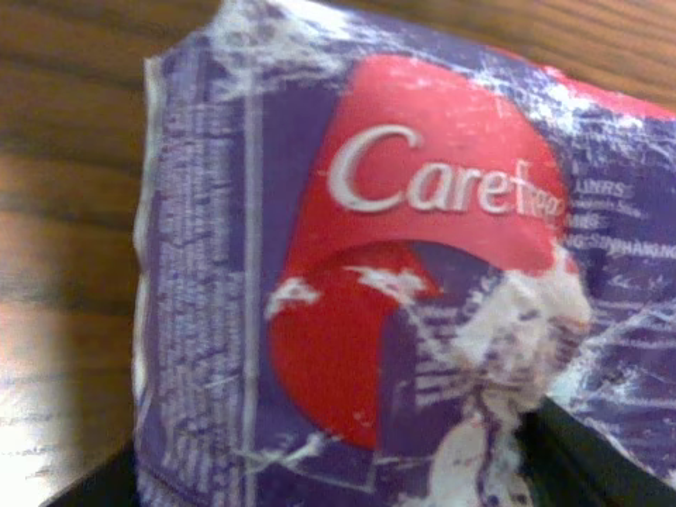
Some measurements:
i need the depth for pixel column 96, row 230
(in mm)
The camera is 96 mm from pixel column 96, row 230.
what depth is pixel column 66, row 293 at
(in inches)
It's about 3.7 in away.
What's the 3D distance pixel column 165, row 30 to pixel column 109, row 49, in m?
Looks like 0.012 m.
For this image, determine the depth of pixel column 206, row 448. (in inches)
About 2.3 in from the camera.
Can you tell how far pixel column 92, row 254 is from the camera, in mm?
96 mm, roughly.
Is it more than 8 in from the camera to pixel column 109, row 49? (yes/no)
No.
